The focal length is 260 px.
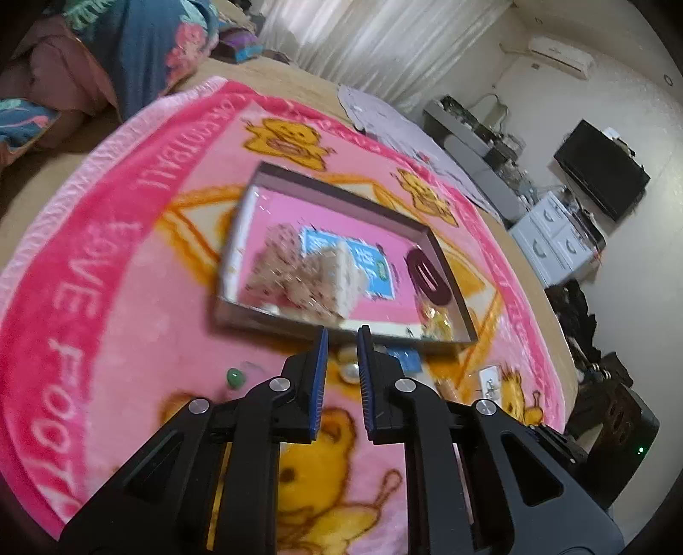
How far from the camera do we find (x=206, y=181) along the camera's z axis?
0.985 feet

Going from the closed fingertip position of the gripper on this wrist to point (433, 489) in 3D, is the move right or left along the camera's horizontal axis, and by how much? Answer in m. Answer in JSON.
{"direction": "right", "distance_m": 0.020}

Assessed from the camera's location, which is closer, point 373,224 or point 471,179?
point 373,224

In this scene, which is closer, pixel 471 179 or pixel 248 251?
pixel 248 251

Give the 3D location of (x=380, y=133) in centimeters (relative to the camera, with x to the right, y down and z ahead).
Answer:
(13.4, -46.9, 79.7)

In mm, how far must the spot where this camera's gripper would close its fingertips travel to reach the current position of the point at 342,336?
91

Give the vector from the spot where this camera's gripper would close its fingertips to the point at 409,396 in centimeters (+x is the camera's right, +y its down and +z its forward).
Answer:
(2.2, 0.4, -5.8)

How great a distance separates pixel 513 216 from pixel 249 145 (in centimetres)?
184.2

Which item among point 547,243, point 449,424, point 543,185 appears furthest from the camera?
point 543,185

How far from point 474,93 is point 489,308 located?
10.396 feet

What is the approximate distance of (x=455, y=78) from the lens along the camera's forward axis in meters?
2.180

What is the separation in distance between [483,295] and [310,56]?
2.626 metres

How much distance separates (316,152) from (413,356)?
0.431m

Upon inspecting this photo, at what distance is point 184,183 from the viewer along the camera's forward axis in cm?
28.0

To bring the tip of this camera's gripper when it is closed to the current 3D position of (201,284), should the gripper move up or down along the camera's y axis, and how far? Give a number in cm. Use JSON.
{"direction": "up", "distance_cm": 2.4}

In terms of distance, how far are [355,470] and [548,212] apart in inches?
74.66

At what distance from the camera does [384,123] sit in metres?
1.020

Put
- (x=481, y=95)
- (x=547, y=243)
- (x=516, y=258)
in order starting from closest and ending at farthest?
(x=516, y=258), (x=547, y=243), (x=481, y=95)

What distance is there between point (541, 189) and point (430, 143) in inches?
45.81

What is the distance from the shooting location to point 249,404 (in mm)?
68

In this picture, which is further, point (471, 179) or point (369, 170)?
point (471, 179)

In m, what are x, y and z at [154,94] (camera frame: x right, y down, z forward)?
(-0.308, -0.294, 0.276)

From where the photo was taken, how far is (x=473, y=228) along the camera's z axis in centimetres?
70.2

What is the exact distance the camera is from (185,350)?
171mm

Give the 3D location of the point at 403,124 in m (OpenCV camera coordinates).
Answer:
(0.360, -0.849, 1.314)

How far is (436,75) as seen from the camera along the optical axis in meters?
2.150

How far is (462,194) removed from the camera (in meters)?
0.922
